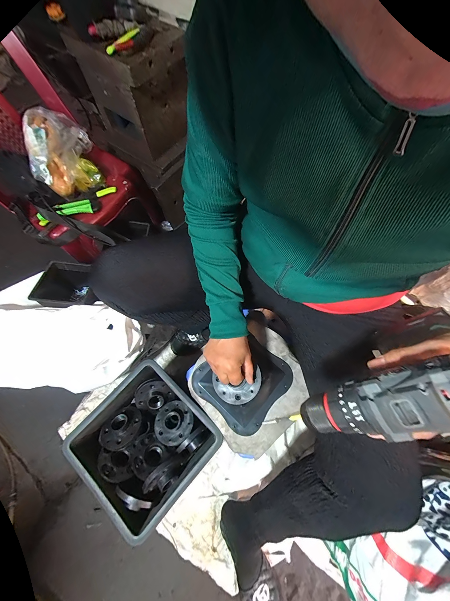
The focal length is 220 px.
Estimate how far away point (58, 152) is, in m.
0.506
